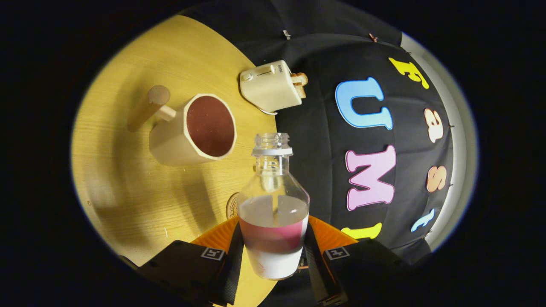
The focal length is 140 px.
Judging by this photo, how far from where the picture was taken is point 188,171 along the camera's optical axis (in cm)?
18.0

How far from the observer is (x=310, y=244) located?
0.088 metres

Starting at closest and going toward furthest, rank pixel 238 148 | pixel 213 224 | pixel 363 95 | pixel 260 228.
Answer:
pixel 260 228 < pixel 213 224 < pixel 238 148 < pixel 363 95

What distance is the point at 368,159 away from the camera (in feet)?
1.842

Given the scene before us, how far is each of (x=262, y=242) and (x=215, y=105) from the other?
0.489ft

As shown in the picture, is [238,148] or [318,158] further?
[318,158]

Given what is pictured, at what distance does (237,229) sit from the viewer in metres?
0.107

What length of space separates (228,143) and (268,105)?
384 mm

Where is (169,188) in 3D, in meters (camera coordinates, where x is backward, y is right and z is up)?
(-0.141, -0.142, -0.044)

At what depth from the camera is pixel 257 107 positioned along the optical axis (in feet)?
1.545

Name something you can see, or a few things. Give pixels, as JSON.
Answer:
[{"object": "desk", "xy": [128, 191]}]

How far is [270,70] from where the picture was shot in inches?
12.35

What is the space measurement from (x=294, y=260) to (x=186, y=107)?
18.3 centimetres

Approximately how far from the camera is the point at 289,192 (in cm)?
9.8

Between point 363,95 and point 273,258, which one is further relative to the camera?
point 363,95

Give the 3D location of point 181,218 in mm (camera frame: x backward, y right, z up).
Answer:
(-141, -130, -93)

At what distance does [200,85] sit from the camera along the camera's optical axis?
0.225 meters

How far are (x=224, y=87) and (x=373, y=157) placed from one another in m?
0.684
